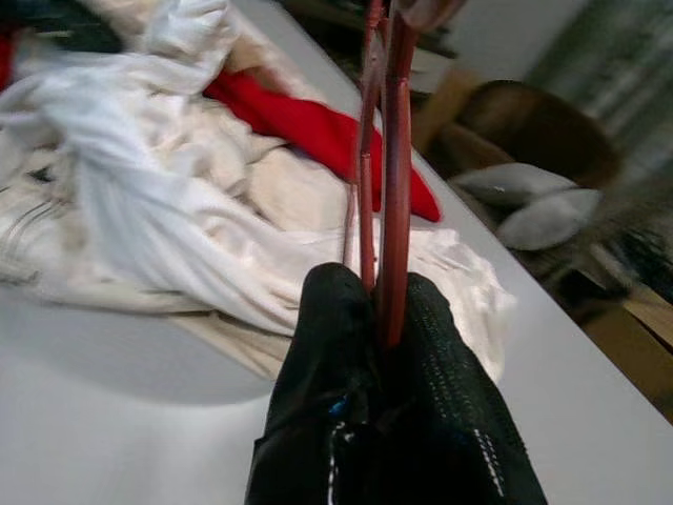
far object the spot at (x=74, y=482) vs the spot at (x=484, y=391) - The spot at (x=74, y=482)
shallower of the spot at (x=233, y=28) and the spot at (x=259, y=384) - The spot at (x=259, y=384)
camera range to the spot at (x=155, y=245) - 29.0 cm
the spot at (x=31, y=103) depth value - 30.5 cm
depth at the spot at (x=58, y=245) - 27.7 cm
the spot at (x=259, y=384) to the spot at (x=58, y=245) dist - 16.4 cm
